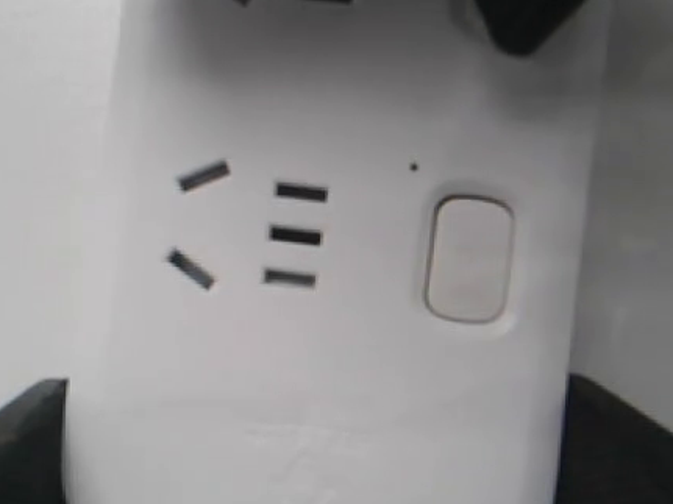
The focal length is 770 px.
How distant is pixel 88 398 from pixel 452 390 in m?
0.052

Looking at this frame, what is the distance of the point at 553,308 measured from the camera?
0.113 m

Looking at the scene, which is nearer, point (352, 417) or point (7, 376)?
point (352, 417)

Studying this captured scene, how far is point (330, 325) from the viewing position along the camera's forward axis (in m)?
0.110

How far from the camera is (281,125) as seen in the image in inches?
4.41

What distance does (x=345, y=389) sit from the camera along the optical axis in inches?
4.29

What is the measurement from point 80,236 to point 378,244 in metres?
0.063

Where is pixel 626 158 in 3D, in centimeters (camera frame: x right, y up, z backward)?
(5.4, 1.7, -14.7)

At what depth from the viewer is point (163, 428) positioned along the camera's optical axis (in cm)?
10.7

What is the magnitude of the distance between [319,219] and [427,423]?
0.108 feet

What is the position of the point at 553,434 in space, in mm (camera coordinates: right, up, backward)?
(31, -26, -113)

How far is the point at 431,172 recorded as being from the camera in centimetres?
11.3

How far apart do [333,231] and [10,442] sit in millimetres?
51

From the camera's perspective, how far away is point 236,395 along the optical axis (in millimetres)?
108

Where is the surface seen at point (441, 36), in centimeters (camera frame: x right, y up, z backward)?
(1.5, 3.2, -11.4)

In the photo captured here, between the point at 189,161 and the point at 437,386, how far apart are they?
0.158 ft

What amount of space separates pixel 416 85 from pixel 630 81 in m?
0.055

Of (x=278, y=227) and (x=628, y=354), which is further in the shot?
(x=628, y=354)

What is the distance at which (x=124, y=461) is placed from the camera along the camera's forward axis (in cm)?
10.7

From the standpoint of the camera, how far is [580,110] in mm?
116
